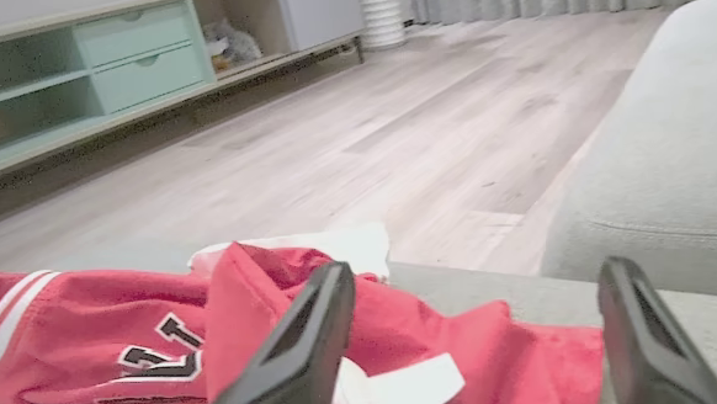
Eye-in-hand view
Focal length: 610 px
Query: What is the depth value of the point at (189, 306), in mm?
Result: 348 mm.
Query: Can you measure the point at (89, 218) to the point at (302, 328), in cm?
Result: 186.2 cm.
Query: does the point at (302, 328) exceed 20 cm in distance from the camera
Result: No.
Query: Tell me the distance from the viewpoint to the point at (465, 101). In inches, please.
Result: 84.5 in.
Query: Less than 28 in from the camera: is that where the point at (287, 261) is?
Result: Yes.
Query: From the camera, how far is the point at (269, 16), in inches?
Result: 108.7 in.
